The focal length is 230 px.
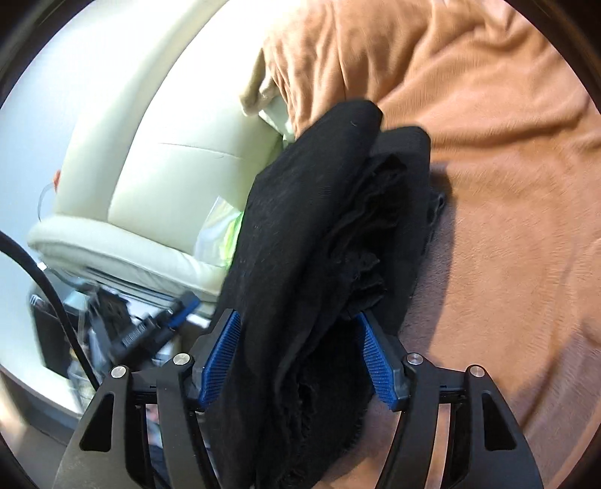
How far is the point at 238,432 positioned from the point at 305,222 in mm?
111

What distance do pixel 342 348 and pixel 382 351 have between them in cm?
2.9

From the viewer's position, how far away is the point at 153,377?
69 mm

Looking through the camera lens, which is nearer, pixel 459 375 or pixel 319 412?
pixel 459 375

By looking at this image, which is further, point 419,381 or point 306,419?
point 306,419

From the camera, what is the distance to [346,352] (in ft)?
0.366

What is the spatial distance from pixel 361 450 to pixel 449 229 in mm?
149

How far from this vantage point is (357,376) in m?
0.113

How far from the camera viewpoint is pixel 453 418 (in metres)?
0.057

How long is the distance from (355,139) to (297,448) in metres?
0.165

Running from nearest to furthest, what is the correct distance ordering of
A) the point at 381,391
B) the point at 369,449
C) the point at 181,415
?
the point at 181,415 < the point at 381,391 < the point at 369,449

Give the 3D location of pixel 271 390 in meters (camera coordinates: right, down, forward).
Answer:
(-0.013, 0.062, 0.097)

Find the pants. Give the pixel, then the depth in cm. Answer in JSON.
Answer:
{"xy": [319, 233], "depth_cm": 9.8}

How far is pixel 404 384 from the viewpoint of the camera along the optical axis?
0.069 metres

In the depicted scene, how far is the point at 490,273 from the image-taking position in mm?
102

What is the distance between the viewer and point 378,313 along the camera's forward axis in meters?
0.115

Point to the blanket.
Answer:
[507,188]

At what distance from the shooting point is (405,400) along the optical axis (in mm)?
63

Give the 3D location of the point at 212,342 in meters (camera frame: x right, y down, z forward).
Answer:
(-0.036, 0.036, 0.090)
